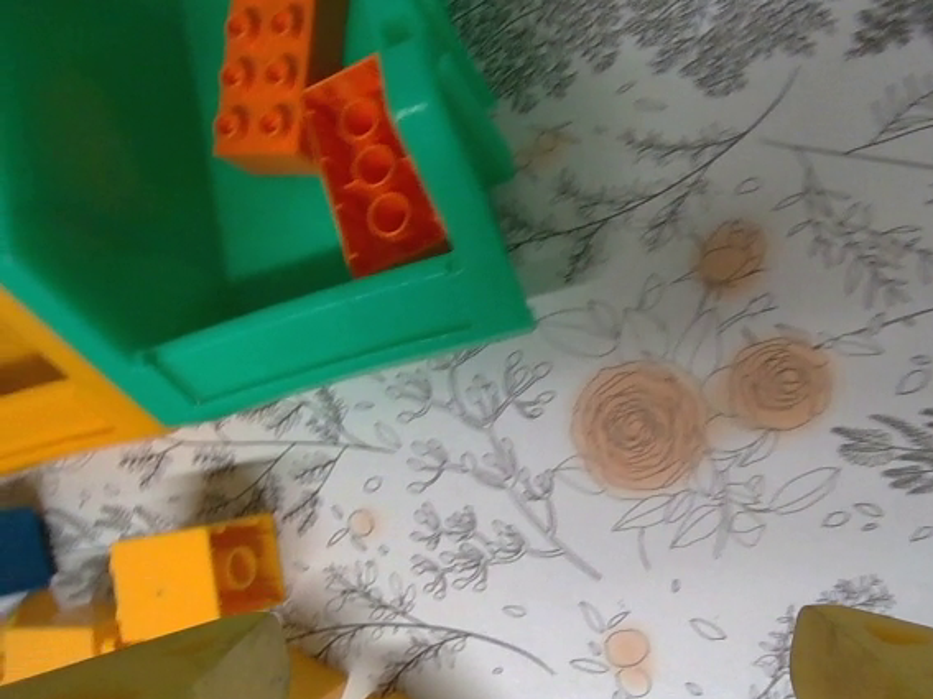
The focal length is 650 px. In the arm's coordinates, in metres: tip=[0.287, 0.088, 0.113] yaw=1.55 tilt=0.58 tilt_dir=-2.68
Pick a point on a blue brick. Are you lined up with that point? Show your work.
Blue brick: at (27, 566)
Going straight down, the gripper lands at: (634, 537)
Offset right in the picture ≈ -0.226 m
Offset up in the picture ≈ -0.016 m
Picture right, in the arm's axes = (cos(yaw), sin(yaw)) = (cos(1.55), sin(1.55)) = (0.021, 1.000)
Picture up, in the arm's axes = (-sin(yaw), cos(yaw)) = (-1.000, 0.021)
Move = offset right × picture right + offset up × picture up = -0.226 × (0.021, 1.000) + (-0.016) × (-1.000, 0.021) = (0.011, -0.226) m
Target = tip + move = (0.287, 0.088) + (0.011, -0.226) = (0.298, -0.138) m
Distance to move = √(0.011² + (-0.226)²) = 0.226 m
Lined up (within 0.02 m)? 0.226 ≥ 0.02, so no
